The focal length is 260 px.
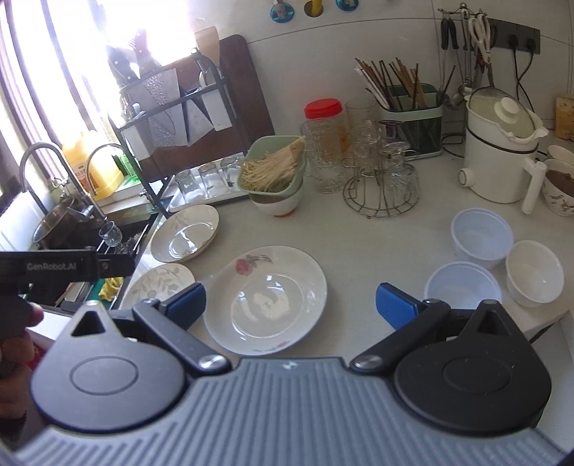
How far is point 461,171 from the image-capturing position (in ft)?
1.570

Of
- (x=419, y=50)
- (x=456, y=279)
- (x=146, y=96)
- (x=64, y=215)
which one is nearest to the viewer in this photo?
(x=456, y=279)

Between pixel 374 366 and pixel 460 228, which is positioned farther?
pixel 460 228

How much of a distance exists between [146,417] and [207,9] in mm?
738

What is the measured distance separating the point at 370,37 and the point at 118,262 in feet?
2.220

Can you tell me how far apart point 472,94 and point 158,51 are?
0.674m

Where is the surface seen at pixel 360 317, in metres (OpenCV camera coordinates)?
(0.101, 0.144, 0.362)

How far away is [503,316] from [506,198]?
1.716 ft

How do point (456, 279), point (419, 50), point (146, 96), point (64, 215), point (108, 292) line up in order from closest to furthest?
1. point (456, 279)
2. point (146, 96)
3. point (419, 50)
4. point (108, 292)
5. point (64, 215)

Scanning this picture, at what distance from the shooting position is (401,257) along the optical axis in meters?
0.421

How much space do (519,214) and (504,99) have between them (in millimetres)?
236

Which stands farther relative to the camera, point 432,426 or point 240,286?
point 240,286

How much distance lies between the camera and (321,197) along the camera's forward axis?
59.5cm

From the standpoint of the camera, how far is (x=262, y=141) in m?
0.561

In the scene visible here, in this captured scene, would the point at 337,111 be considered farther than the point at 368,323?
Yes

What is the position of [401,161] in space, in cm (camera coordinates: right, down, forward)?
(20.3, -10.7, 45.0)

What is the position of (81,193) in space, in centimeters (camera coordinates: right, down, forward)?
(-74.6, -9.1, 72.3)

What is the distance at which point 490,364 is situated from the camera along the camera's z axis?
0.043 m

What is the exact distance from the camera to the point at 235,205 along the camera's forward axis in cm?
65.5

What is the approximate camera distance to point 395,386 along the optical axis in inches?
1.80

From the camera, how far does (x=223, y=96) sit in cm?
49.0

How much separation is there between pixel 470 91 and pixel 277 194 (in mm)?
513

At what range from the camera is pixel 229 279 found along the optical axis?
454 mm
